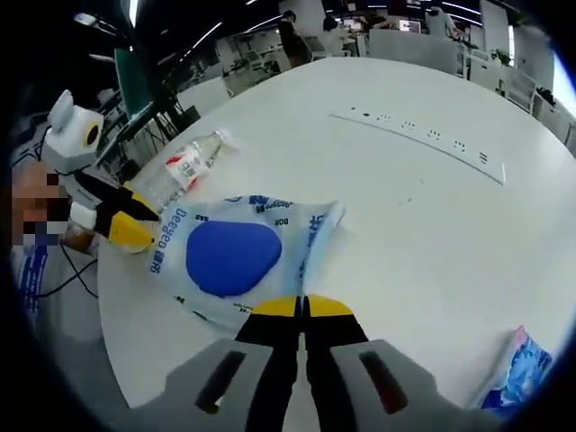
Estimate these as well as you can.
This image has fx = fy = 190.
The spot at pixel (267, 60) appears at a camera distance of 3.333 metres.
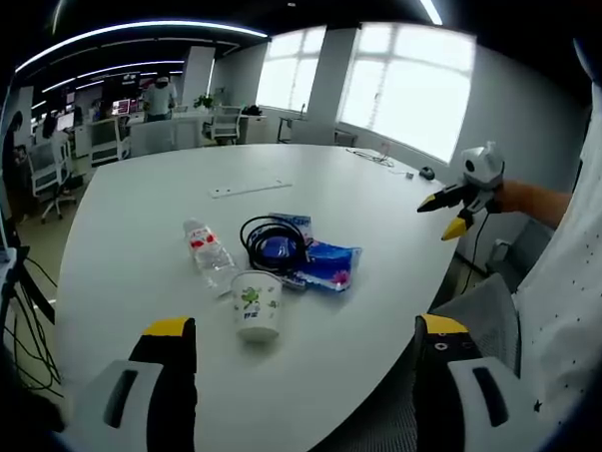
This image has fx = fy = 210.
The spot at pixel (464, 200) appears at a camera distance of 0.318 metres.
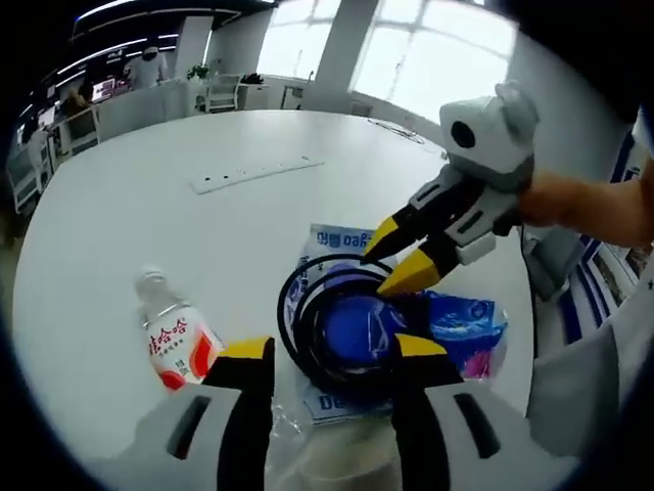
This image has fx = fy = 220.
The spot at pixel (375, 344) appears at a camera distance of 0.155 metres.
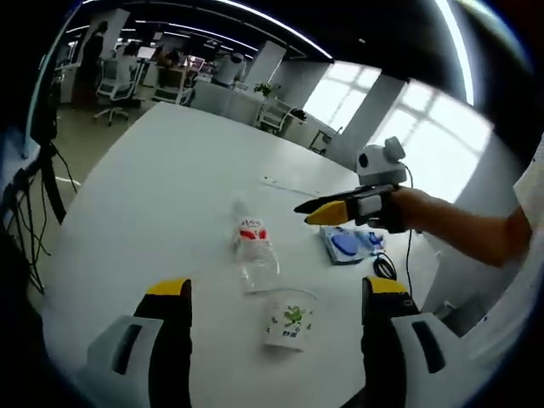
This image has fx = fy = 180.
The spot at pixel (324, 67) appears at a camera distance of 3.756 metres.
